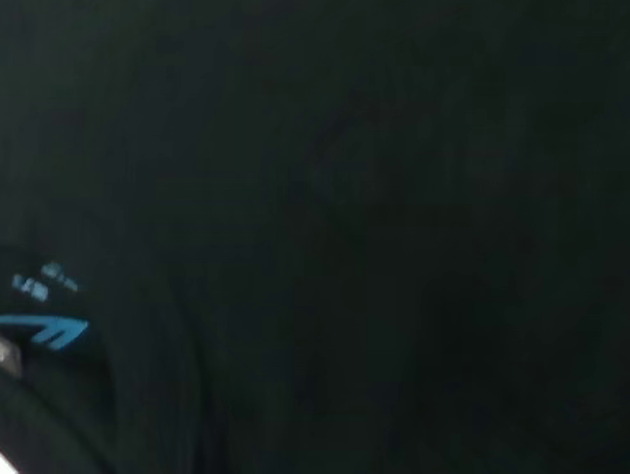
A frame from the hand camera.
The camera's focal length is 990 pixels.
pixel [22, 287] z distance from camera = 32.8 cm
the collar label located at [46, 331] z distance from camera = 31.6 cm
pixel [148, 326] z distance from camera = 29.3 cm
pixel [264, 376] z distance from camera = 26.5 cm
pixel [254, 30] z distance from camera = 28.6 cm
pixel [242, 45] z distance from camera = 28.8 cm
